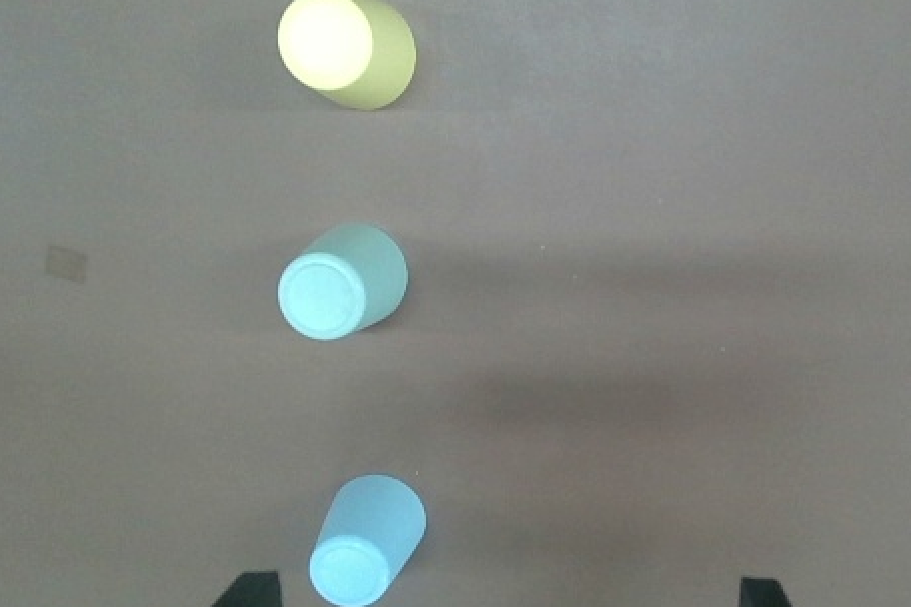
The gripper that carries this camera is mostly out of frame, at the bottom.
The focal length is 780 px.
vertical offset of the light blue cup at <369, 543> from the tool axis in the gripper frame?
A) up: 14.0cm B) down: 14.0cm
B
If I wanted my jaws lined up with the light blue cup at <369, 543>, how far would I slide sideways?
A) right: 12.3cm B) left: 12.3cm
B
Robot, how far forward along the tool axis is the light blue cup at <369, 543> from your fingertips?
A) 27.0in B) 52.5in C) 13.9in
C
